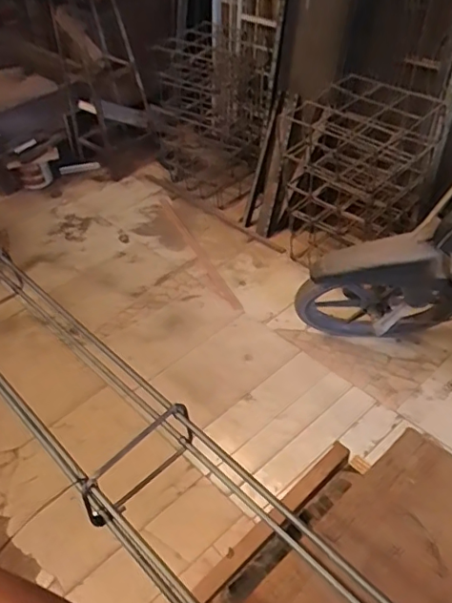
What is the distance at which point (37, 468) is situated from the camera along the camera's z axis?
174.8cm

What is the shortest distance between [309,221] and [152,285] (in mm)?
740

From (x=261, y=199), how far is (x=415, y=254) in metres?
1.25

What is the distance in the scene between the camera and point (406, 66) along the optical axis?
2.19m

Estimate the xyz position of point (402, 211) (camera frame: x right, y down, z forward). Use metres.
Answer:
(0.734, -0.370, 2.271)

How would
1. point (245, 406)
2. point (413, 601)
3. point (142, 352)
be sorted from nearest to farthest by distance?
point (413, 601)
point (245, 406)
point (142, 352)

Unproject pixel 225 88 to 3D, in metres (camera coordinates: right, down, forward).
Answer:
(-0.002, -1.059, 2.806)

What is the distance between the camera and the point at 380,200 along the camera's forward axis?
2.00 metres

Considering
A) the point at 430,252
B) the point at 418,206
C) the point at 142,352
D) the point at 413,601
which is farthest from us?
the point at 418,206

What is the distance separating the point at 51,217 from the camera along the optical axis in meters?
2.81

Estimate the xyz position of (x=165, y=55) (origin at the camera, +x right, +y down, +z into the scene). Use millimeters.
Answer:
(-289, -1165, 2695)

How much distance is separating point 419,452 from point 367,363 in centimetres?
155.0

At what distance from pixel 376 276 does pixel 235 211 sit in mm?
1304

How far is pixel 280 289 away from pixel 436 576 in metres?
1.89

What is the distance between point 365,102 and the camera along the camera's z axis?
7.322 ft

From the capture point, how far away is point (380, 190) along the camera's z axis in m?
1.97

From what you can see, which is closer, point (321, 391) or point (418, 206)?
point (321, 391)

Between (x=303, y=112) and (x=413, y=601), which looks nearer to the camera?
(x=413, y=601)

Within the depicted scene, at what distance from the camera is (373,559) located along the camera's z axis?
1.404 feet

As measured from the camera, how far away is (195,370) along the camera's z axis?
2.01 metres

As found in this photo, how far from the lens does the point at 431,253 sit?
143.7 cm

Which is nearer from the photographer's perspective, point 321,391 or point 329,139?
point 321,391

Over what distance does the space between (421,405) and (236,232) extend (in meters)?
1.29
